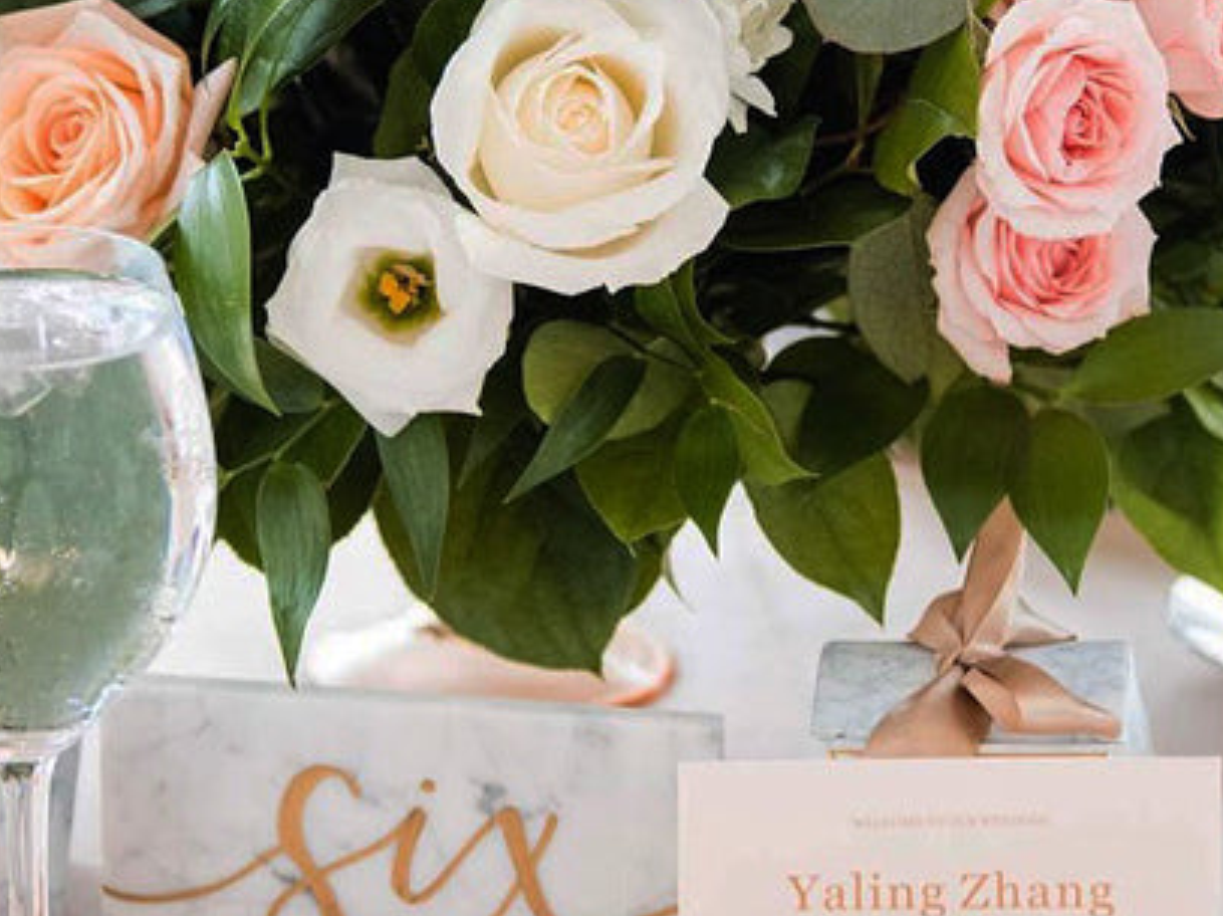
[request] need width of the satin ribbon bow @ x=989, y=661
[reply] 4.9 centimetres
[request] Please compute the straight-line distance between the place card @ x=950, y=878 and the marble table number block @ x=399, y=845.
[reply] 12.0 centimetres
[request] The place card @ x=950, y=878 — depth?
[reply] 107.8 centimetres
